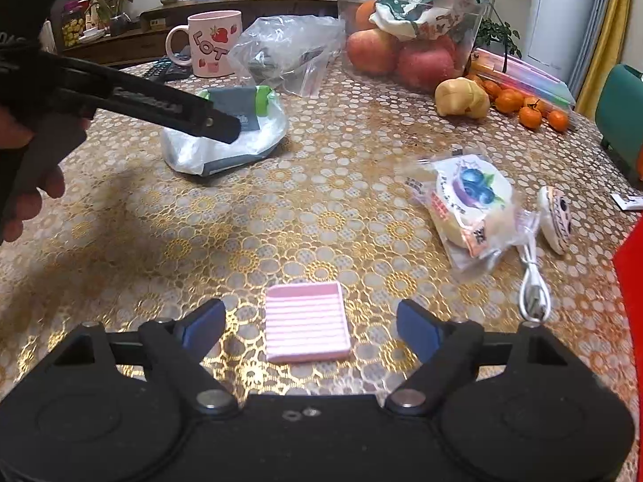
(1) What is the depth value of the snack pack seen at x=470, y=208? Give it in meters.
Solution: Roughly 0.191 meters from the viewpoint.
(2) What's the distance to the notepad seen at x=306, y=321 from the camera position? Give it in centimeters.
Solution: Somewhere near 16.7 centimeters.
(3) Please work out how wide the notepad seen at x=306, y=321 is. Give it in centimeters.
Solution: roughly 4.3 centimeters
